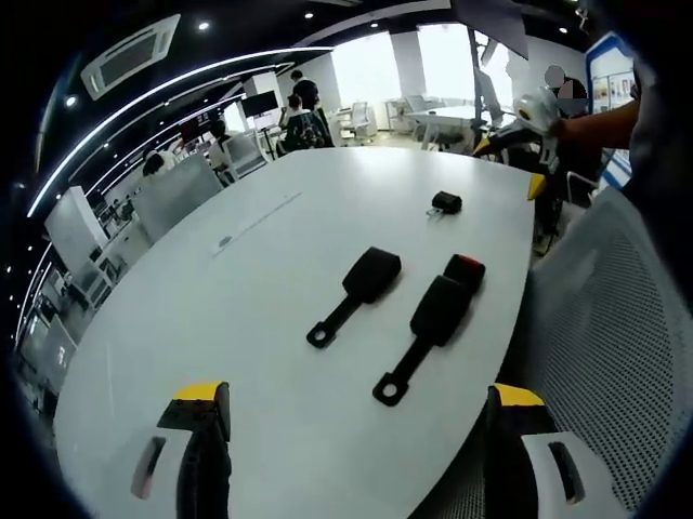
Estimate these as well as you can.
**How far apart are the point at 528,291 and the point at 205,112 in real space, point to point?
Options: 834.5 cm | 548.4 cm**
548.4 cm

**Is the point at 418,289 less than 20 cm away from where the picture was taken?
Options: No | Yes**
No

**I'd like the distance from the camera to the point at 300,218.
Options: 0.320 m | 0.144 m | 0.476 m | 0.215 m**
0.476 m

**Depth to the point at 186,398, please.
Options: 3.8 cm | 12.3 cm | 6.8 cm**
6.8 cm

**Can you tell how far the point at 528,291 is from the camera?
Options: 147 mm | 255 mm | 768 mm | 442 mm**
255 mm

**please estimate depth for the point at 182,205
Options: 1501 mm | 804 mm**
804 mm

